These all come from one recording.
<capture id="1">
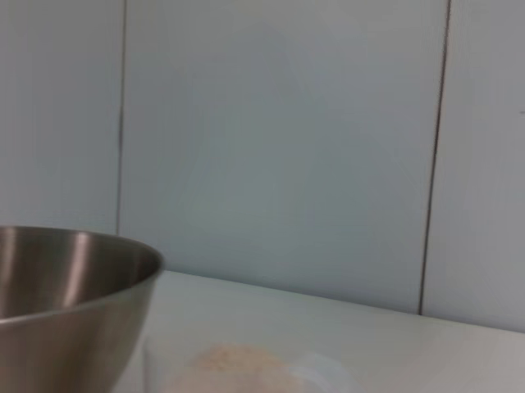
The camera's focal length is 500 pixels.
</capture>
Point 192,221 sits 641 mm from the camera.
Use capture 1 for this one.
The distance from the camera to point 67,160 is 718 mm.
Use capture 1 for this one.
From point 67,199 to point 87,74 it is 181 mm.
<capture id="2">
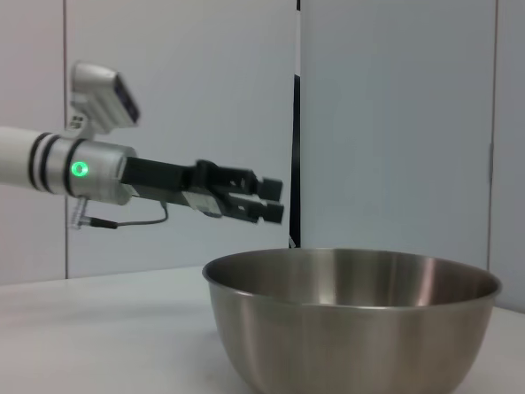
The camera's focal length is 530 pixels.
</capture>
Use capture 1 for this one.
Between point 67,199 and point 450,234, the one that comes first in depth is point 450,234.
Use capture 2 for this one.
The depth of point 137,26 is 830 mm.
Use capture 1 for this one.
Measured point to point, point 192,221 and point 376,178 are 244 mm apart.
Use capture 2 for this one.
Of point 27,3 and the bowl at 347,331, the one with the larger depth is point 27,3.
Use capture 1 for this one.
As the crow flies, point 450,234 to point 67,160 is 526 mm.
